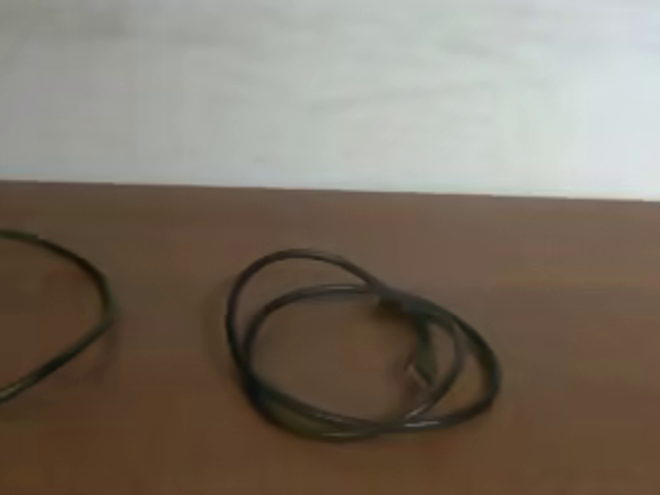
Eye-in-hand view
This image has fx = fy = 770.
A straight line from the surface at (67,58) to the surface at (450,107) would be 0.295 m long.
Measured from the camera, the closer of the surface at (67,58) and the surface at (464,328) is the surface at (464,328).
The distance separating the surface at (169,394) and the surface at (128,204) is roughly 0.241 m.
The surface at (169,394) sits 0.399 m from the camera.
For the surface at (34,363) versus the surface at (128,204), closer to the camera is the surface at (34,363).
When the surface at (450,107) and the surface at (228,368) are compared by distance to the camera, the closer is the surface at (228,368).
